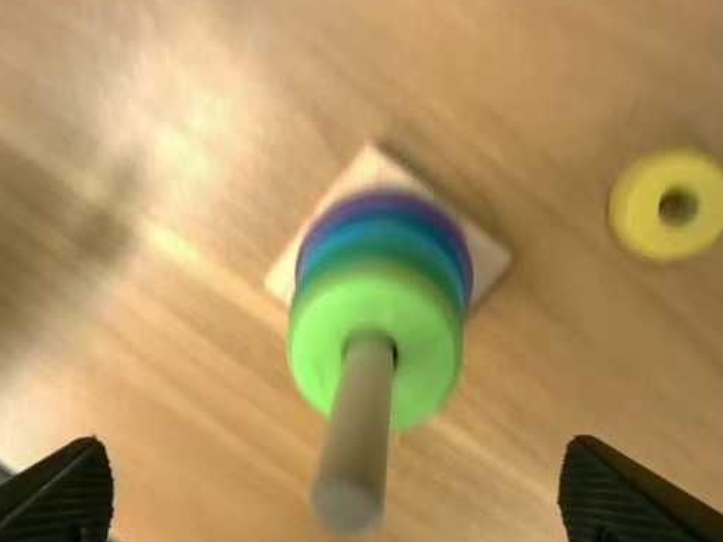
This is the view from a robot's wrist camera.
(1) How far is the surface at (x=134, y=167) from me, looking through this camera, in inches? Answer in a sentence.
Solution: I'd estimate 10.9 inches.
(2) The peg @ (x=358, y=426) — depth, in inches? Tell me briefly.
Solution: Estimated at 4.8 inches.
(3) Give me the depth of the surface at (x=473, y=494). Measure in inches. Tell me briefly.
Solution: 12.2 inches, roughly.
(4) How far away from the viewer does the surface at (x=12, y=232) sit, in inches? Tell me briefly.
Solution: Roughly 11.4 inches from the viewpoint.
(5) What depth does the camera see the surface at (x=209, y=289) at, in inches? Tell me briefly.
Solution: Somewhere near 11.5 inches.
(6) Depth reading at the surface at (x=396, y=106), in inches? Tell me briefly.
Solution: Estimated at 10.3 inches.
